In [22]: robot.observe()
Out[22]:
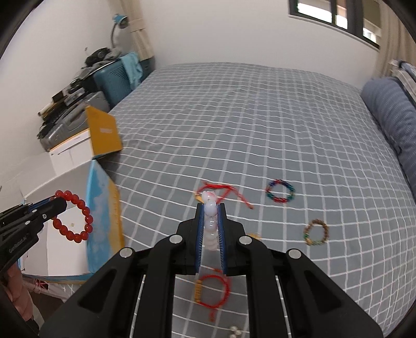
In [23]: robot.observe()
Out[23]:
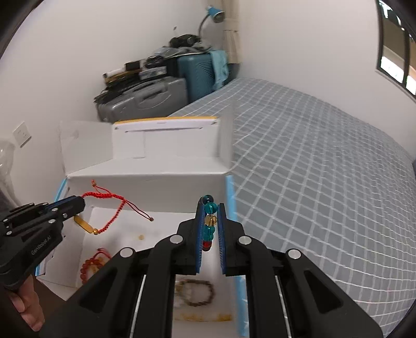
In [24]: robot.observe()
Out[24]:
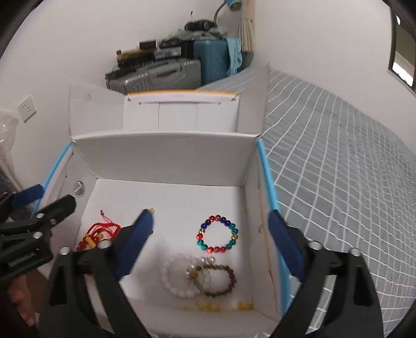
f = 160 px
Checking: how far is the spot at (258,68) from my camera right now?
92.5 centimeters

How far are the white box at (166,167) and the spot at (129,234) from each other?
19.9 centimeters

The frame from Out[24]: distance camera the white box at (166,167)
26.6 centimeters

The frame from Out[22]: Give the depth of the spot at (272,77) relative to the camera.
75.1 centimeters

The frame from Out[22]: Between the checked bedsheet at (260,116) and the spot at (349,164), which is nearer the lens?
the spot at (349,164)

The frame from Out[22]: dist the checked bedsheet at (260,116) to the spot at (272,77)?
41.9 centimeters

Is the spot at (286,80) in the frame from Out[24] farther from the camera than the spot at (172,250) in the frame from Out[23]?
yep

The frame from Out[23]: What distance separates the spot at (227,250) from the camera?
6.9 centimeters

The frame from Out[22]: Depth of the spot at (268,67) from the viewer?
82.1 centimeters

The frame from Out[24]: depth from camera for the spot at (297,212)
27.1 centimeters

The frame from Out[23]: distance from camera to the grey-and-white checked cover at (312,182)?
40.5 centimeters

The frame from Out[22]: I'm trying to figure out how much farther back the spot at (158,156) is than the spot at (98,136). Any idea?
13.8 centimeters

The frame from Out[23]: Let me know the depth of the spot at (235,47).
82.5 centimeters

